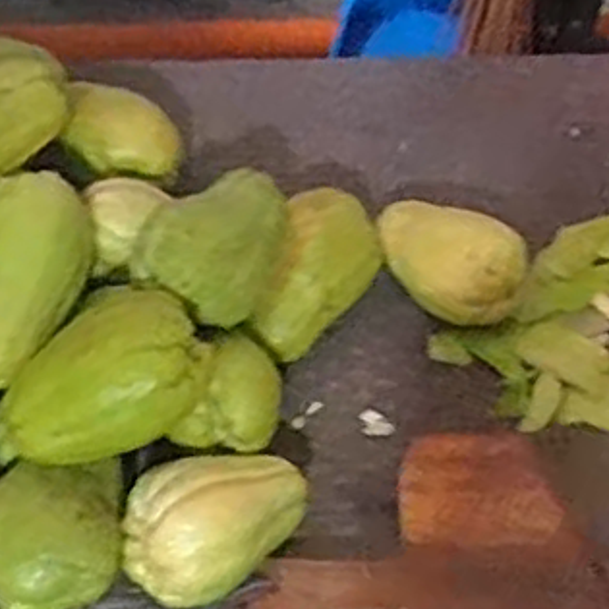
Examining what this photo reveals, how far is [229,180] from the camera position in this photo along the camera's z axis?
0.774m

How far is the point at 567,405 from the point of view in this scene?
0.819 metres

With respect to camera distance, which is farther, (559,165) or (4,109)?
(559,165)

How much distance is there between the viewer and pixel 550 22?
146.9cm

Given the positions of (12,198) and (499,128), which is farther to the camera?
(499,128)

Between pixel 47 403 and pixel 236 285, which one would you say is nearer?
pixel 47 403

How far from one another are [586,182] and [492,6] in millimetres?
585

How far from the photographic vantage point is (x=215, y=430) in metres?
0.746

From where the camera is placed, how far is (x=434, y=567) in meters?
0.736

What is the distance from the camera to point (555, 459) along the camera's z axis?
0.773m

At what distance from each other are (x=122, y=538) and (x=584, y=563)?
0.303m

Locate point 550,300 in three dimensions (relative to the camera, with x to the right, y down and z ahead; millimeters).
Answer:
(190, -3, 864)

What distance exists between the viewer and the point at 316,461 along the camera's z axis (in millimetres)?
793

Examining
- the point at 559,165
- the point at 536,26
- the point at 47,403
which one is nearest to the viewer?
the point at 47,403

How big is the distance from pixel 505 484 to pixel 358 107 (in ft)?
1.249

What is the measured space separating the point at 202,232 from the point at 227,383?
10.0 centimetres

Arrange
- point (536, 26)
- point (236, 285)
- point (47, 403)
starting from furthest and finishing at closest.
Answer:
1. point (536, 26)
2. point (236, 285)
3. point (47, 403)

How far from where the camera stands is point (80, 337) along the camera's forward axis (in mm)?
682

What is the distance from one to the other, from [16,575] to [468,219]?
1.341 ft

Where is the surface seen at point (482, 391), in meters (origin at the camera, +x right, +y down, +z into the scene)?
(0.133, 0.065, 0.834)

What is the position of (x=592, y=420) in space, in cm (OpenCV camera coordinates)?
(21.2, 8.5, 81.6)

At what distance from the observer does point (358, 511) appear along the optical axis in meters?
0.777

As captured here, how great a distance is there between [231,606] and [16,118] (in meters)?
0.352
